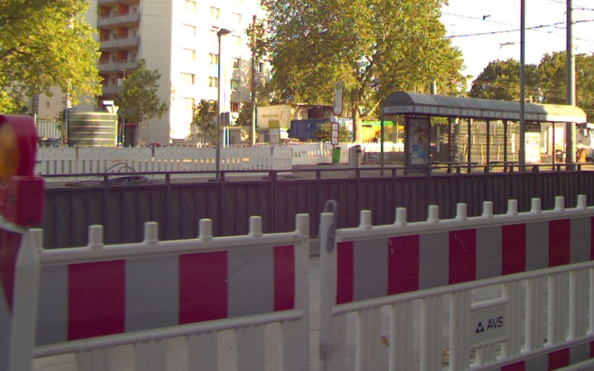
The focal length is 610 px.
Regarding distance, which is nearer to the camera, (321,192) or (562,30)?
(321,192)

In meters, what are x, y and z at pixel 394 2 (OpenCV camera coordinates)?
(6.81, -12.44, 42.63)

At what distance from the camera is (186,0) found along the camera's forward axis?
7055 centimetres

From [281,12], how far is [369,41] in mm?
8280

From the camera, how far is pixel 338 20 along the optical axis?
43.1 m

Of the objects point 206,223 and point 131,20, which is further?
point 131,20

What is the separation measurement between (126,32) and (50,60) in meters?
36.9

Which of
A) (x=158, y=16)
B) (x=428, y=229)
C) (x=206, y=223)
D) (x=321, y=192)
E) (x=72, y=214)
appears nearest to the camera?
(x=72, y=214)

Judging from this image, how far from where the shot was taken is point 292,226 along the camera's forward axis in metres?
7.90

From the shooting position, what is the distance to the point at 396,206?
9.02 m

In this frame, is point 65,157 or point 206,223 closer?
point 206,223

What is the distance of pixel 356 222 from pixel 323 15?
139ft

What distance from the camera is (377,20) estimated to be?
50142mm

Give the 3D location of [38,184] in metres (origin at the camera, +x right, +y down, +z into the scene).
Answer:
(-6.75, -0.03, 15.87)

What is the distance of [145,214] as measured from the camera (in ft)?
21.7

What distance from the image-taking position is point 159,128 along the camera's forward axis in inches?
2730

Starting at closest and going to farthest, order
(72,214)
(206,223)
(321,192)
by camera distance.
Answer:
(72,214)
(206,223)
(321,192)

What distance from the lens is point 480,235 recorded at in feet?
29.7

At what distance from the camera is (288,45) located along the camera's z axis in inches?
1929

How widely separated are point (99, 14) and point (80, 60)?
3933 cm

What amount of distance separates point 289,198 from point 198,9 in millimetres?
67803

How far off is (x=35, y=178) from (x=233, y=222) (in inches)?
428

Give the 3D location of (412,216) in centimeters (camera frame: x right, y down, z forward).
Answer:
(170, 42, 924)
